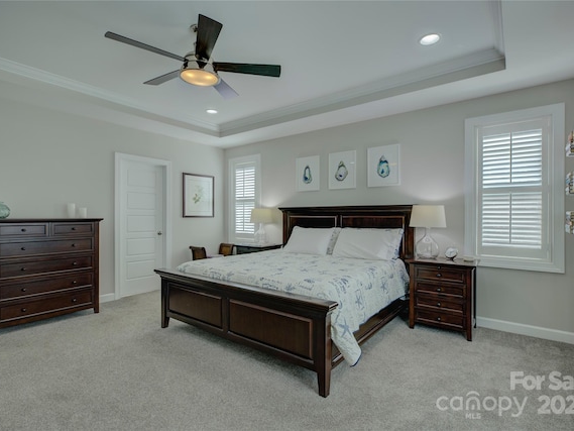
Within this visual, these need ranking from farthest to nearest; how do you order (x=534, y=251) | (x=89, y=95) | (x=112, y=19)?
(x=89, y=95)
(x=534, y=251)
(x=112, y=19)

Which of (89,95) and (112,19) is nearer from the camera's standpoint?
(112,19)

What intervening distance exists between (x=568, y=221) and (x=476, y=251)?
1.04 metres

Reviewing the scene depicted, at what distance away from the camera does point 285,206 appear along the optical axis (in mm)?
5411

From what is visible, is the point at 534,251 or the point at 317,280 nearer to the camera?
the point at 317,280

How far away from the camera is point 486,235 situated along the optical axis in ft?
11.6

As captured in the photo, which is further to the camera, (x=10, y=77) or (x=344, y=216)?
(x=344, y=216)

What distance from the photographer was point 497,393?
2201 millimetres

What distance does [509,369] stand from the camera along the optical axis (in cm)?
252

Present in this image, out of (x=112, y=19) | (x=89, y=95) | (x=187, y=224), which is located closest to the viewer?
(x=112, y=19)

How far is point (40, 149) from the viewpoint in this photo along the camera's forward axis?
3984 millimetres

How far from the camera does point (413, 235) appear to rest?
3.95 m

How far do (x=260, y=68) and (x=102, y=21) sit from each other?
4.37 feet

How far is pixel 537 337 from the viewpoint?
125 inches

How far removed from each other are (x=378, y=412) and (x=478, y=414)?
0.63 meters

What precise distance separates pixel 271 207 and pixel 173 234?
1763 millimetres

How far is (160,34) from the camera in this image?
2757mm

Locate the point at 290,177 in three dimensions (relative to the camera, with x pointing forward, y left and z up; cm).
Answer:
(536, -5, 66)

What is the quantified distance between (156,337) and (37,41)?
2970mm

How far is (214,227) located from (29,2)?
4.25m

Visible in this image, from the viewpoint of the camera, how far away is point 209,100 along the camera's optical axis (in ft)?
14.0

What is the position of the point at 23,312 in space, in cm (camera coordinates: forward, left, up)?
(347, 287, -106)

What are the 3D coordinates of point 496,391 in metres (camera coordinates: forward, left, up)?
(2.23, -1.50, -1.26)
